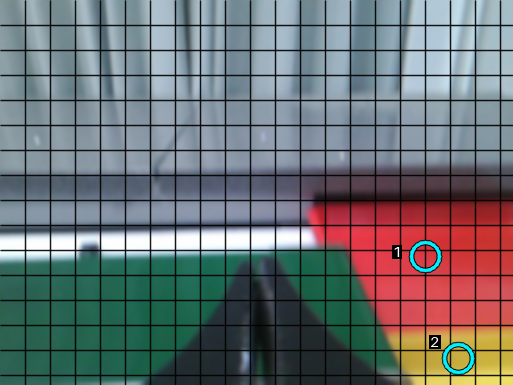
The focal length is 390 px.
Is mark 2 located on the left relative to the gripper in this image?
No.
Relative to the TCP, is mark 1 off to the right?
Yes.
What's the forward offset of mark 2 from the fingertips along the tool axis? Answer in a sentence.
The gripper's remaining advance to be level with mark 2 is 0.165 meters.
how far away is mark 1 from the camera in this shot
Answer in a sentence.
In camera coordinates, mark 1 has a depth of 0.500 meters.
